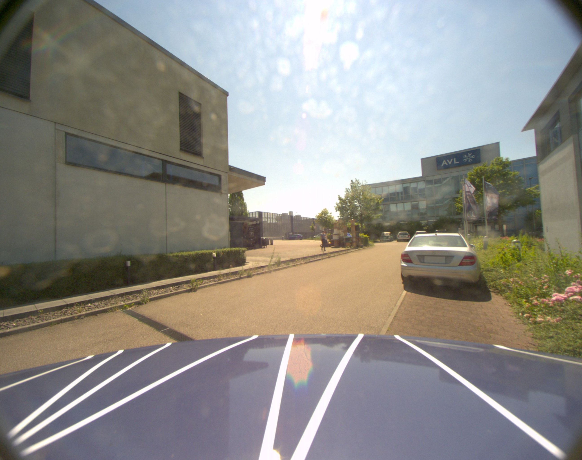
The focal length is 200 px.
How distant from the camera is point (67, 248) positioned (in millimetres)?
5971

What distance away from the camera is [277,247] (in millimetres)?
24551

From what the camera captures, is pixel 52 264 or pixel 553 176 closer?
pixel 52 264

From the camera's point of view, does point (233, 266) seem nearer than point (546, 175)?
Yes

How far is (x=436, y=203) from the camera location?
118 ft

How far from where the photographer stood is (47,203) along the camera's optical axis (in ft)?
18.7

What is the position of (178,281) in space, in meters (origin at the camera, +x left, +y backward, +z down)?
(3.95, -7.12, 1.72)

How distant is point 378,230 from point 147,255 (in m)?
36.0

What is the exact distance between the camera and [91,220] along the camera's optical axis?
640 centimetres

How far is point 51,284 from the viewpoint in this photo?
4890 millimetres

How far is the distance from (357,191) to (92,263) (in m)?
32.1

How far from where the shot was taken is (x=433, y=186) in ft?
121

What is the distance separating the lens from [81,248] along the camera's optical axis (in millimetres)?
6212

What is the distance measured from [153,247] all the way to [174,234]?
88cm

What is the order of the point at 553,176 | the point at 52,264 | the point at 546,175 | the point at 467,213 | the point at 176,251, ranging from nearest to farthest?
1. the point at 52,264
2. the point at 176,251
3. the point at 553,176
4. the point at 546,175
5. the point at 467,213

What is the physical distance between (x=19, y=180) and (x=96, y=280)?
3201 mm

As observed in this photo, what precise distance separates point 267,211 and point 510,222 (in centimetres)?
5414

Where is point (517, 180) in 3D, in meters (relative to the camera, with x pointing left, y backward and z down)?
(-27.36, -24.82, -6.30)

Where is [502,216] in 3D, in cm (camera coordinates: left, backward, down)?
(-3229, -3131, -237)

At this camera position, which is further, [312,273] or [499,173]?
[499,173]

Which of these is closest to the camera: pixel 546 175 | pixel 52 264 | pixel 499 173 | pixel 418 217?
pixel 52 264

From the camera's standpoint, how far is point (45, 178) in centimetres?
568

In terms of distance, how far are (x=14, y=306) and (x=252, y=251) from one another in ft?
53.8
